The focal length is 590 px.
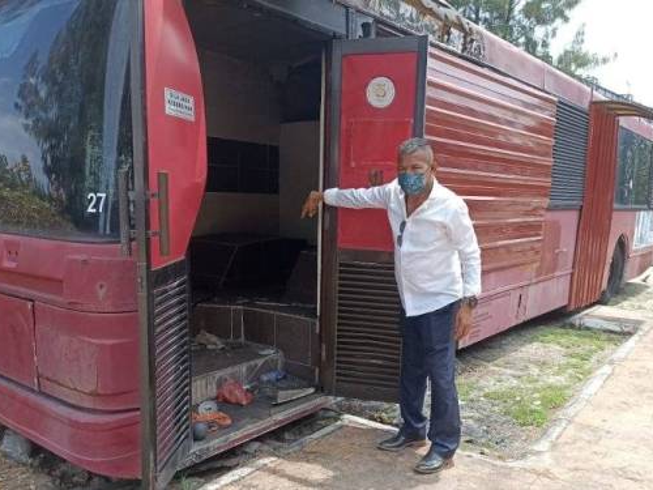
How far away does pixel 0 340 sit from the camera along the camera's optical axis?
309 cm

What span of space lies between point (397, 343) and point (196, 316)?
163 cm

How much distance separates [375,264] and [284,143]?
2997 mm

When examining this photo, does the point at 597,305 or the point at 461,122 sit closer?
the point at 461,122

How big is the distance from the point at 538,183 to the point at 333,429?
325 centimetres

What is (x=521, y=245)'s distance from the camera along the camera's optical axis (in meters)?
5.43

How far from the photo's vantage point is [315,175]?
20.3ft

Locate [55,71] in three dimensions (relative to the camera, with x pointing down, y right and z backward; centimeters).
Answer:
(-81, -127, -279)

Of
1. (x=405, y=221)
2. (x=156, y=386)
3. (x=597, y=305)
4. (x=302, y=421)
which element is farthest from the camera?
(x=597, y=305)

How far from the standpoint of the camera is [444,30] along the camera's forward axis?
4.26 meters

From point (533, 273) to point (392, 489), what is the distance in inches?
135

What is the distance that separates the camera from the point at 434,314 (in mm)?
3180

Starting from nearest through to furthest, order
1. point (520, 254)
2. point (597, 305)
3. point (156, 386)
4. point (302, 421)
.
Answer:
point (156, 386)
point (302, 421)
point (520, 254)
point (597, 305)

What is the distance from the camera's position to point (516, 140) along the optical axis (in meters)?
5.12

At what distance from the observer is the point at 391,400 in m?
3.74

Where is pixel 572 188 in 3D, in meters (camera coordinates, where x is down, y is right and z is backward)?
(-0.62, 2.73, -6.54)

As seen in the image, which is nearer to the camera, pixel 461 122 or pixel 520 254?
pixel 461 122

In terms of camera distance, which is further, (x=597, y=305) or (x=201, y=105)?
(x=597, y=305)

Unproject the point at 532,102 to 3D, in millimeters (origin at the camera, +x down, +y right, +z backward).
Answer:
(-1297, 1875, -5370)

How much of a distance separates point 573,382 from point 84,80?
14.3ft

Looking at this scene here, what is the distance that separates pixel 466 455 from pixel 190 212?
2.09 m

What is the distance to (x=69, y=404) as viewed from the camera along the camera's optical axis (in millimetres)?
2736

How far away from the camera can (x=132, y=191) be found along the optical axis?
237 centimetres
